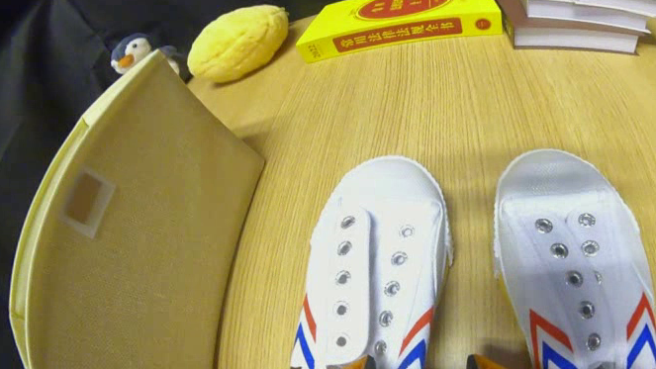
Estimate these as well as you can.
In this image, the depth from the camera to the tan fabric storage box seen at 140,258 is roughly 0.188 meters.
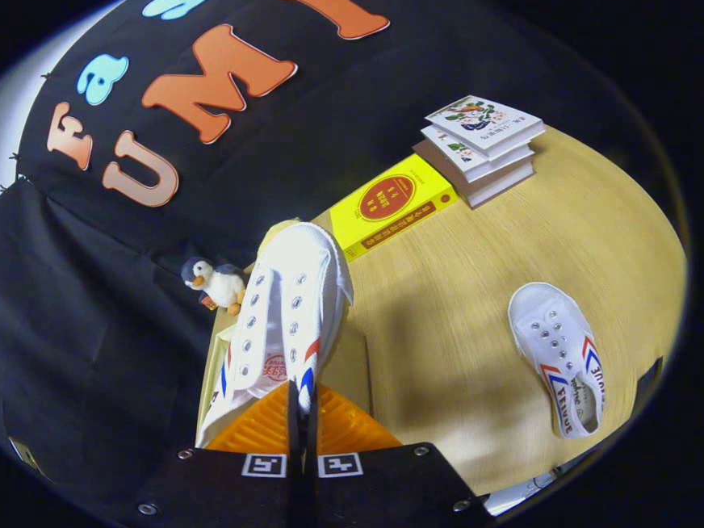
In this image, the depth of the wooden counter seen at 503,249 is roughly 0.355 meters.
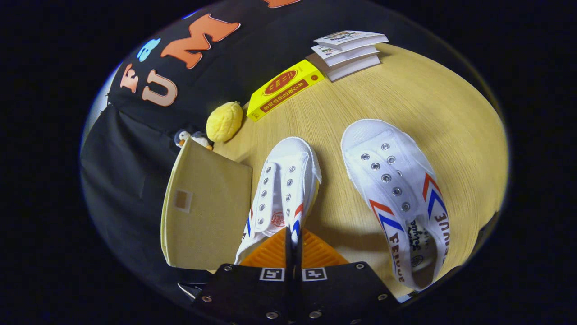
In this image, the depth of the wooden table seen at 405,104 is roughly 0.166 meters.
